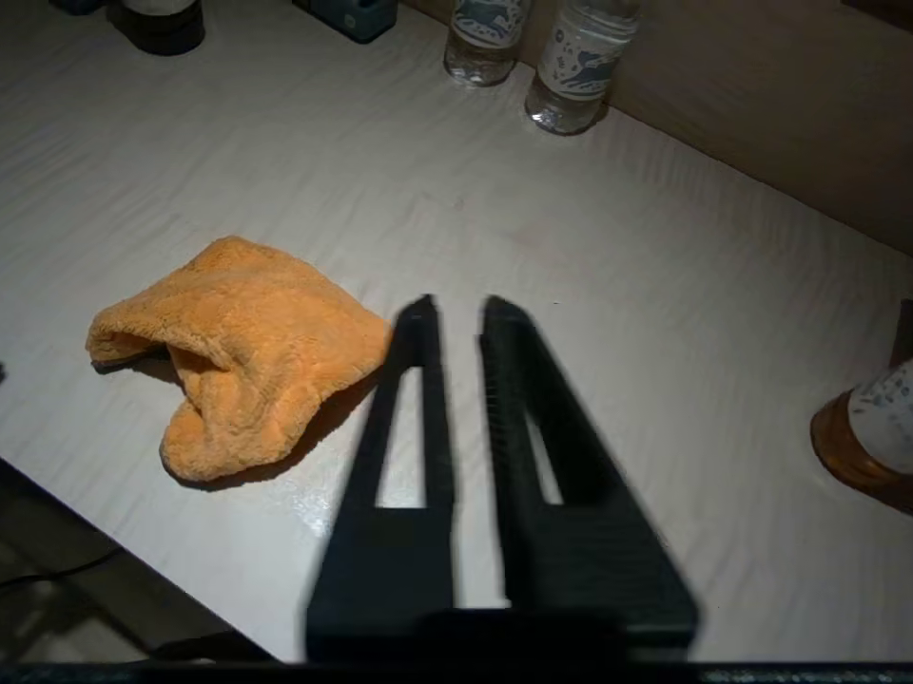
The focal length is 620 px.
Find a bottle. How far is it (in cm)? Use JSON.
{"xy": [592, 31], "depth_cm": 45.9}
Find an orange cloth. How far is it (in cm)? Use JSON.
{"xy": [276, 340], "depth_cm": 33.5}
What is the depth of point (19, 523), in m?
1.182
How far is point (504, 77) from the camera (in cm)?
56.1
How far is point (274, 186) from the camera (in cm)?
47.4
